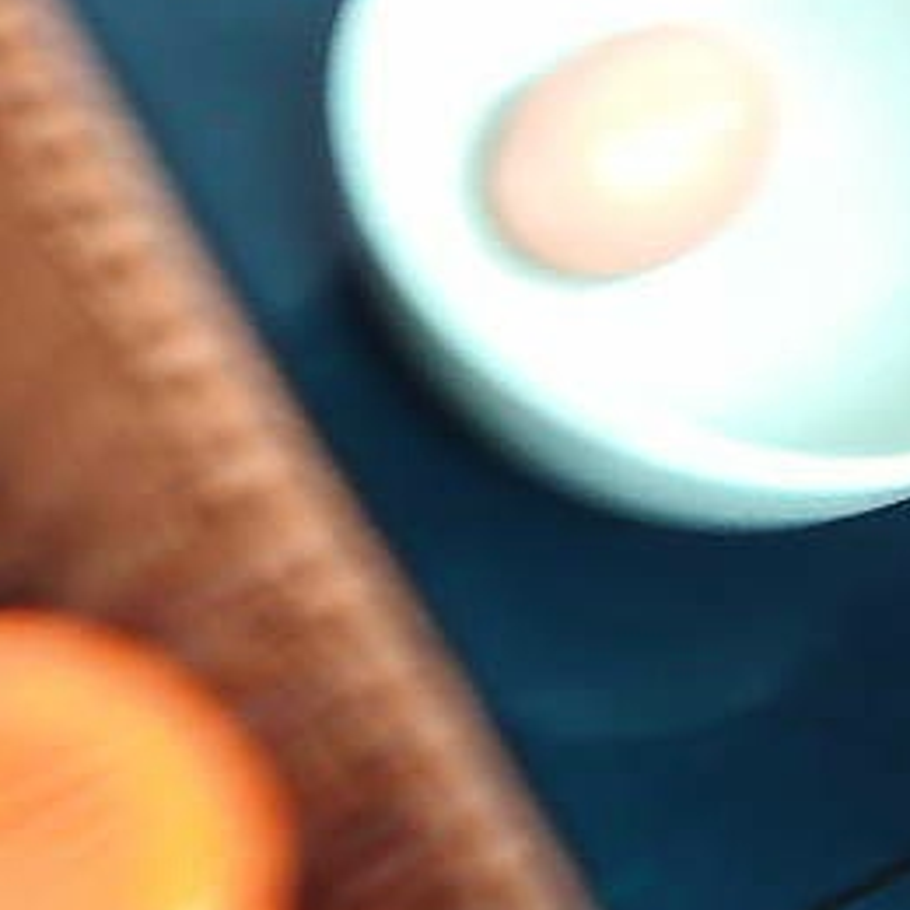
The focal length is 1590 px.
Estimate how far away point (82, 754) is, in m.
0.199
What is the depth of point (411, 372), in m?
0.312
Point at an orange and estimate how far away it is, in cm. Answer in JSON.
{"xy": [15, 789], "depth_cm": 19.6}
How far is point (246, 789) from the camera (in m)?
0.212
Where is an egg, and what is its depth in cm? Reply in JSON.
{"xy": [628, 152], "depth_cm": 32.2}
